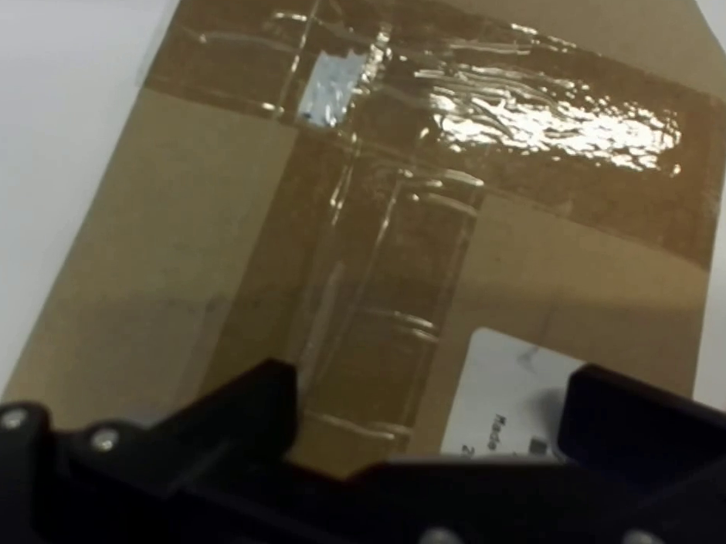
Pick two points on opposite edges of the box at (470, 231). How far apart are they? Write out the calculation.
True span: about 21.9 cm
Opposite edges: (80, 231), (714, 231)
Span in pixels = 714 - 80 = 634 px
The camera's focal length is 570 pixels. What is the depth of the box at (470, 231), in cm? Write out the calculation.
Depth = focal length * true span / span in pixels = 570 * 21.9 / 634 = 19.7 cm
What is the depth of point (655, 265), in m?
0.20
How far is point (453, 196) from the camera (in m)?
0.20
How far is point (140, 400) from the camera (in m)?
0.18
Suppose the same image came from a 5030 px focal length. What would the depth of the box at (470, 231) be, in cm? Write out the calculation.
Depth = focal length * true span / span in pixels = 5030 * 21.9 / 634 = 173.7 cm
